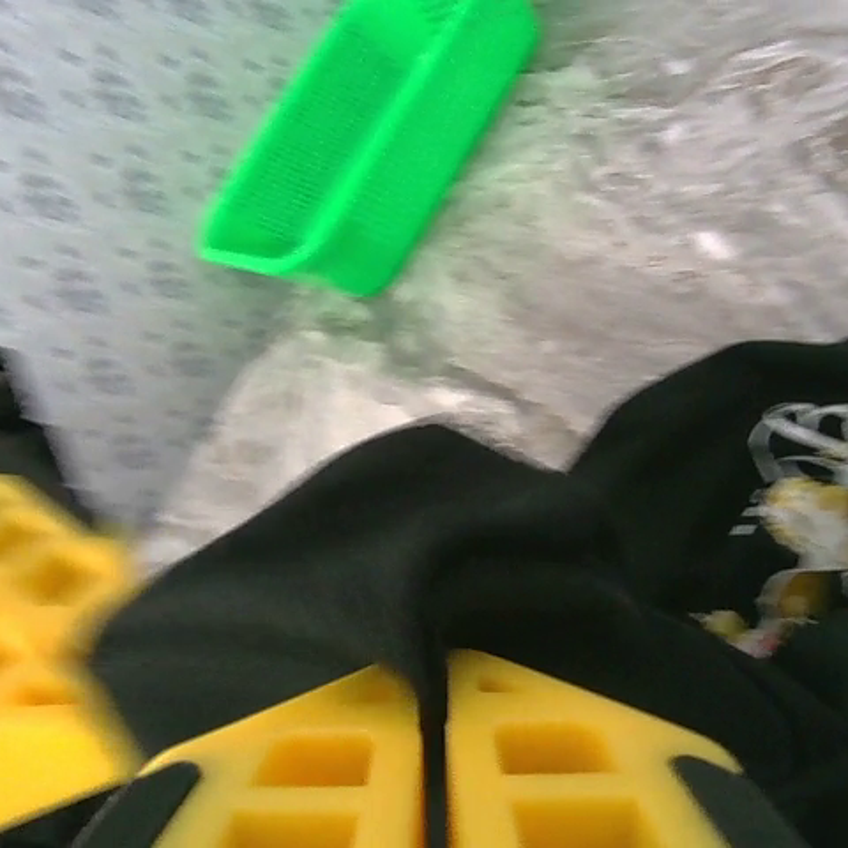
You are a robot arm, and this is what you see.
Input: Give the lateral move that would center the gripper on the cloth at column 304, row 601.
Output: 1.6 cm left.
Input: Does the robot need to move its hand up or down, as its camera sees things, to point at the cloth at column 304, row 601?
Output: Up.
